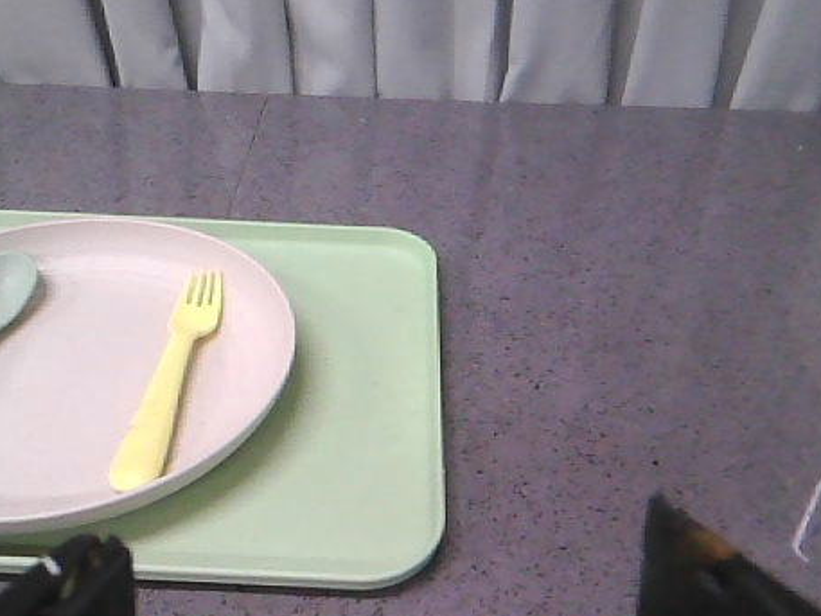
How much space is there between your fingertips and the fork (mm)?
Answer: Around 294 mm
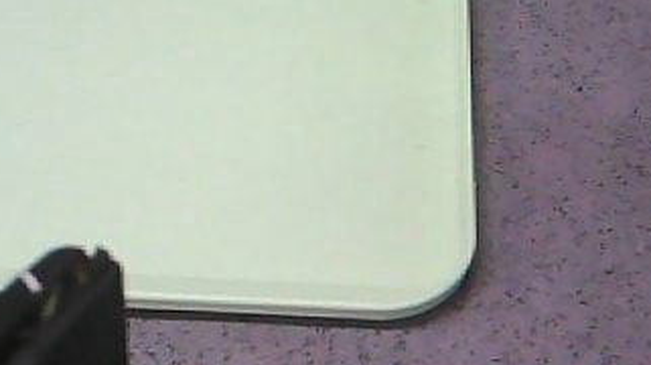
How much space is there between your fingertips and the tray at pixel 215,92 (mm)?
Answer: Around 333 mm
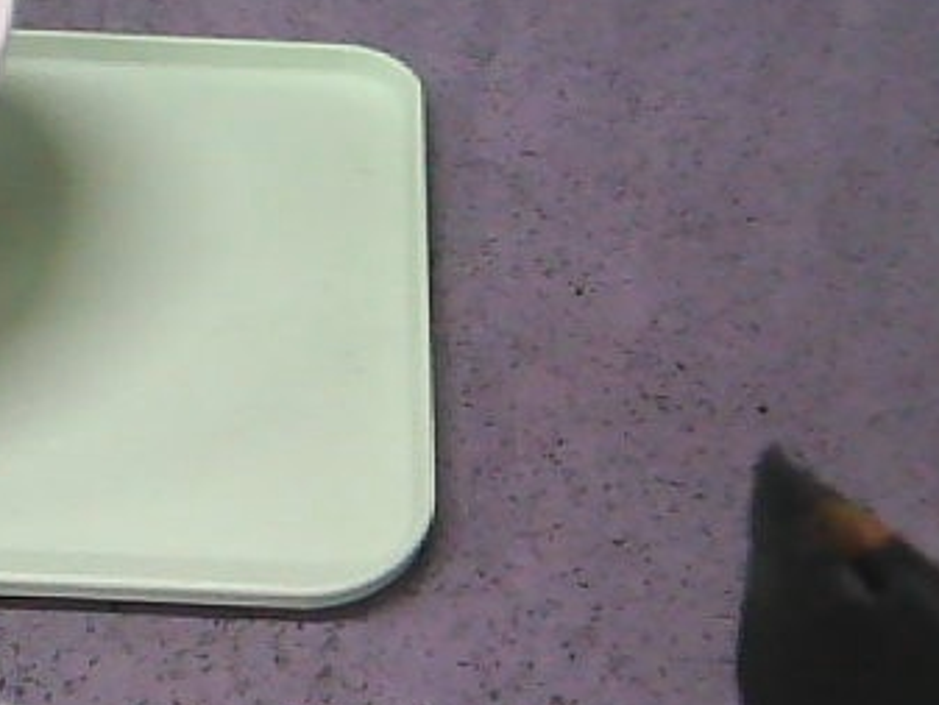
How much space is there between your fingertips and the tray at pixel 135,349 (mm)?
Answer: Around 310 mm
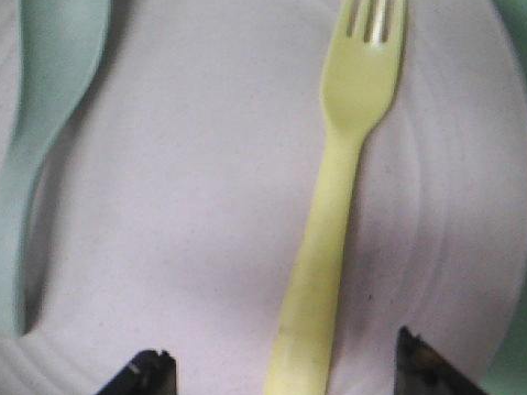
How much space is there between your fingertips and the green-grey spoon (mm)?
Answer: Around 165 mm
